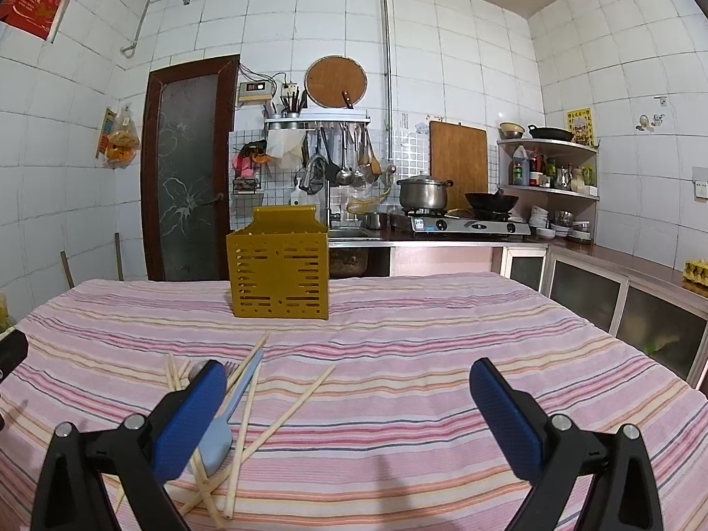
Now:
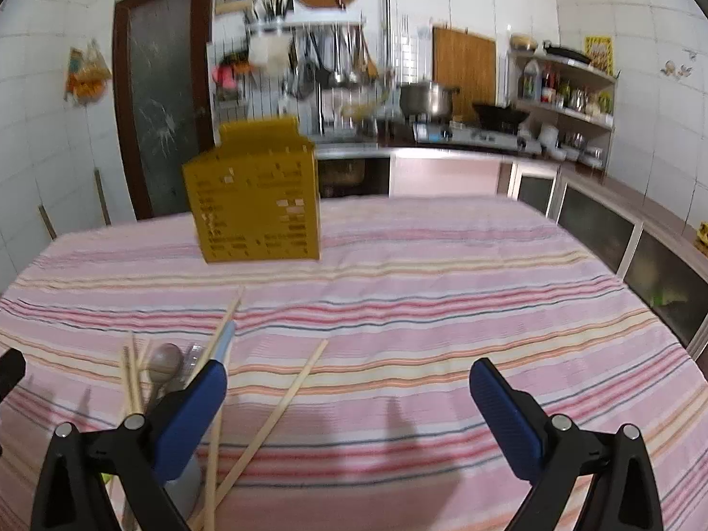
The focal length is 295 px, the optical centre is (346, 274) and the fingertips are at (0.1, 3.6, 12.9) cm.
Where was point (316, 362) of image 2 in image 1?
[325, 377]
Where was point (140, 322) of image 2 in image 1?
[180, 349]
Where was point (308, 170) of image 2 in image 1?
[323, 249]
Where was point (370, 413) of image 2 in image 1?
[366, 407]
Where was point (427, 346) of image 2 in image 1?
[411, 369]
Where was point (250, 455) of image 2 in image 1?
[272, 431]
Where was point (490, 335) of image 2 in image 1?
[462, 362]
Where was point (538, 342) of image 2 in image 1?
[503, 364]
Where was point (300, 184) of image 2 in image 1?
[317, 258]
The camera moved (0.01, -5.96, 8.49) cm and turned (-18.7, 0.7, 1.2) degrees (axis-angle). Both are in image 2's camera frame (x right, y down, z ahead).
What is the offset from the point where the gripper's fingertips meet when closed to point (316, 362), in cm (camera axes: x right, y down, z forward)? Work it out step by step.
In image 1: (325, 377)
Lens distortion: small
Corrected for the turn = (325, 377) rotated by (18.7, -0.7, -1.2) degrees = (324, 277)
Disparity in y = 277 - 362 = -85 px
Pixels from centre = 277 - 274 = 3 px
Depth = (focal length * move down - pixels from centre * move ahead) / disparity = (295 * (-5.96) - 3 * 8.49) / (-85) = (-1758.2 - 25.47) / (-85) = -1783.67 / (-85) = 21.0 cm
Right of the camera: about -2.3 cm
Down from the camera: about 6.5 cm
From the fingertips = (right, down, depth) - fingertips = (-2.3, 6.5, 21.0) - (0.1, 3.6, 12.9) = (-2.4, 2.9, 8.1) cm
Would the fingertips close on that exact spot? no
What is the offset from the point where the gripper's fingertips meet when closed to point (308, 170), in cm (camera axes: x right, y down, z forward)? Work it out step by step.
In image 1: (323, 249)
Lens distortion: too large to triangulate
Depth: about 29.6 cm
Right of the camera: about -4.0 cm
Down from the camera: about -10.9 cm
From the fingertips = (right, down, depth) - fingertips = (-4.0, -10.9, 29.6) - (0.1, 3.6, 12.9) = (-4.1, -14.5, 16.7) cm
Would the fingertips close on that exact spot? no
